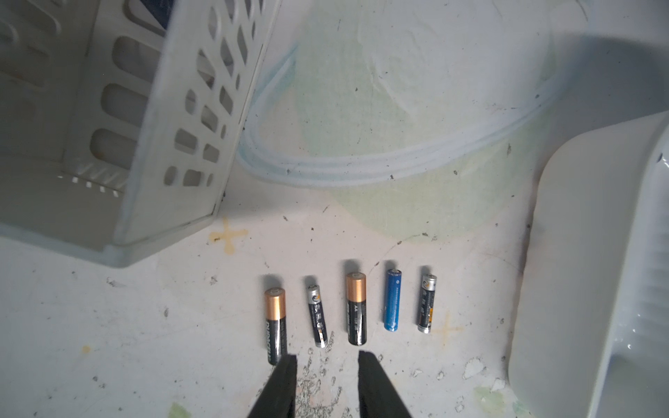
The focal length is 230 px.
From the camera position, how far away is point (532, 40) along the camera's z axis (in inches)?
6.56

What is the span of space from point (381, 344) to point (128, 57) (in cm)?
23.8

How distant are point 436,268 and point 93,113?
0.238 meters

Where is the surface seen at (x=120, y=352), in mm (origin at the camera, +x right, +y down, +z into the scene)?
(-138, 83, 154)

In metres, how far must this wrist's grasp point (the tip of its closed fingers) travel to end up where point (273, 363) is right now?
0.087

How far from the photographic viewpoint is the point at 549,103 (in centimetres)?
17.6

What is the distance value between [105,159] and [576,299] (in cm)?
29.3

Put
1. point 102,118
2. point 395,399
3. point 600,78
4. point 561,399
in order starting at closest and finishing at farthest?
point 395,399, point 102,118, point 561,399, point 600,78

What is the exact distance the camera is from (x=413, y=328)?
189 mm

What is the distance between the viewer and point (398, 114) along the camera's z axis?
0.160m

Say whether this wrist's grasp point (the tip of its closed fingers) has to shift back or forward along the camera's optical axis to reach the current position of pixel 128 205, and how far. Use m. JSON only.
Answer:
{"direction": "back", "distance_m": 0.032}

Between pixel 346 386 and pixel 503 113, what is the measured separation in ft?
0.749

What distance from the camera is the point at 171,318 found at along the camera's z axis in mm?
156

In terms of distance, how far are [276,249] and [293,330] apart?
0.059 meters

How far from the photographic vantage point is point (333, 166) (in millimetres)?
158

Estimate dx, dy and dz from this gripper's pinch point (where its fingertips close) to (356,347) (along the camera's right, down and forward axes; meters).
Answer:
(0.022, 0.044, 0.088)

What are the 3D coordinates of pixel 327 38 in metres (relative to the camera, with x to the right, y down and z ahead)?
(-0.001, -0.104, 0.145)

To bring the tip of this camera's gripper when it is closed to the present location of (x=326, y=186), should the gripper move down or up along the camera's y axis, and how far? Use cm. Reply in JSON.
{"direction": "up", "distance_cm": 7.1}

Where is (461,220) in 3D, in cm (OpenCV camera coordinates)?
(10.3, 0.2, 18.1)

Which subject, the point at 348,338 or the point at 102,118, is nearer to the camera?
the point at 102,118

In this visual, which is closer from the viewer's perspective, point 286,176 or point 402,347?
point 286,176

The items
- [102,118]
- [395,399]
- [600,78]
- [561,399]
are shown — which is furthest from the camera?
[600,78]

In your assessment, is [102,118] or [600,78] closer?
[102,118]

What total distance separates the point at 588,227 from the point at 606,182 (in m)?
0.026

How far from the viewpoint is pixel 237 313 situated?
16.3 centimetres

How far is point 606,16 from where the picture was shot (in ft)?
0.563

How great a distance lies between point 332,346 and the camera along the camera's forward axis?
0.179 metres
